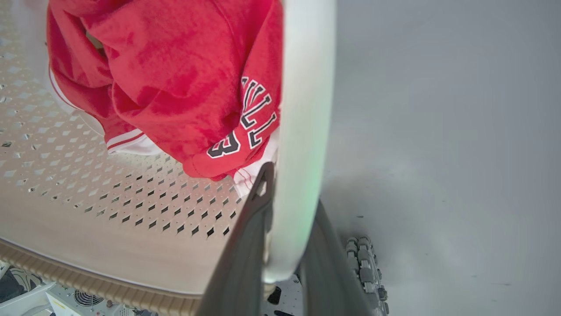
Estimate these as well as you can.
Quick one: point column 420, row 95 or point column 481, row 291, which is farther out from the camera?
Point column 481, row 291.
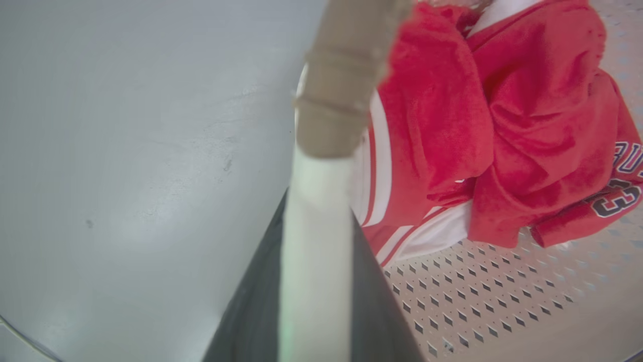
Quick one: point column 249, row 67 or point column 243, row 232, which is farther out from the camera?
Point column 243, row 232.
